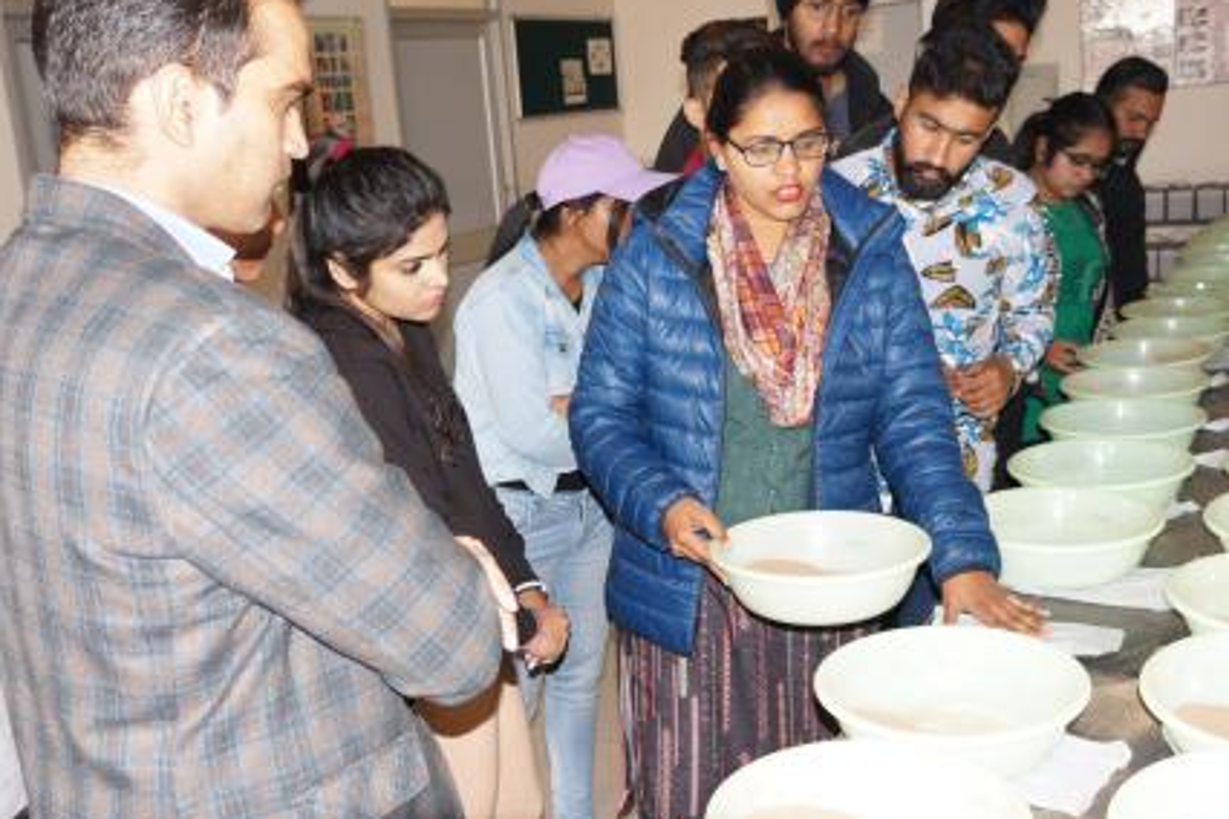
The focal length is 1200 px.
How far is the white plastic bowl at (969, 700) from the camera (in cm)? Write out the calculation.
Endpoints: (825, 657), (1074, 720)
Physical span: about 23.9 cm
Apparent span = sqrt((1074 - 825)^2 + (720 - 657)^2) = 257 px
Distance = focal length * physical span / apparent span = 1200 * 23.9 / 257 = 111.6 cm
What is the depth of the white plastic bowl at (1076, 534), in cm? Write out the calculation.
Endpoints: (989, 522), (1166, 522)
Physical span: about 20.5 cm
Apparent span = 1166 - 989 = 177 px
Distance = focal length * physical span / apparent span = 1200 * 20.5 / 177 = 139.0 cm
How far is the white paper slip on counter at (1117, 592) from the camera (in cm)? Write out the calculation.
Endpoints: (1046, 596), (1166, 595)
Physical span: about 13.5 cm
Apparent span = sqrt((1166 - 1046)^2 + (596 - 595)^2) = 120 px
Distance = focal length * physical span / apparent span = 1200 * 13.5 / 120 = 135.0 cm
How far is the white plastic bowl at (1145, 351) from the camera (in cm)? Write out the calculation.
Endpoints: (1079, 355), (1211, 348)
Physical span: about 24.5 cm
Apparent span = sqrt((1211 - 1079)^2 + (355 - 348)^2) = 132 px
Distance = focal length * physical span / apparent span = 1200 * 24.5 / 132 = 222.7 cm
